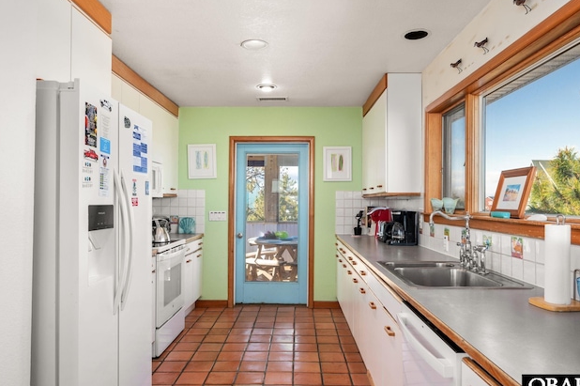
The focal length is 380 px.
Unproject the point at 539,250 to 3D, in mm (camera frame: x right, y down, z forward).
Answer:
(1157, 266, 1755)

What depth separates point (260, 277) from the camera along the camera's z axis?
15.4 feet

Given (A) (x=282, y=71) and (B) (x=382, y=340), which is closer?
(B) (x=382, y=340)

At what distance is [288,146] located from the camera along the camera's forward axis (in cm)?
470

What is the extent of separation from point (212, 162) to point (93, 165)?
2950mm

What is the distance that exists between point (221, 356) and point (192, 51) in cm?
243

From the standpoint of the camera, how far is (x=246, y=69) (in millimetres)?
3288

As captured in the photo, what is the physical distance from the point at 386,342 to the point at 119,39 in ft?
8.59

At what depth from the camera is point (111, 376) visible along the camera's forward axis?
1.81 m

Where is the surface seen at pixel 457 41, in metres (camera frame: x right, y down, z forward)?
(1.14, -1.03, 2.58)

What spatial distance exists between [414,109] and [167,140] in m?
2.60

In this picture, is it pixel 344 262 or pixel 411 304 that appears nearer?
pixel 411 304

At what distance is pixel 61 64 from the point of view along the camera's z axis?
185 cm

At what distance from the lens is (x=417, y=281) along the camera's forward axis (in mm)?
2313

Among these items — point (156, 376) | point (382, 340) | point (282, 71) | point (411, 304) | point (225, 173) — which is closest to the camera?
point (411, 304)

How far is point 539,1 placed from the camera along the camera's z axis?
5.62 feet

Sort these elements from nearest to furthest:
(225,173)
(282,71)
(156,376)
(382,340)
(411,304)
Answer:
1. (411,304)
2. (382,340)
3. (156,376)
4. (282,71)
5. (225,173)

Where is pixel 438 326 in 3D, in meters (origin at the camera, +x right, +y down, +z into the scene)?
(0.50, 0.44, 1.26)

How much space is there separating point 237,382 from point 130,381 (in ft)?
2.84

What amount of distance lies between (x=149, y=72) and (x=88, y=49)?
4.31 ft

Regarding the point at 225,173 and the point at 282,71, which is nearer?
the point at 282,71

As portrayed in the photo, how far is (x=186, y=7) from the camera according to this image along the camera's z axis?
2217mm

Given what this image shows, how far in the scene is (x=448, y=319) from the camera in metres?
1.26
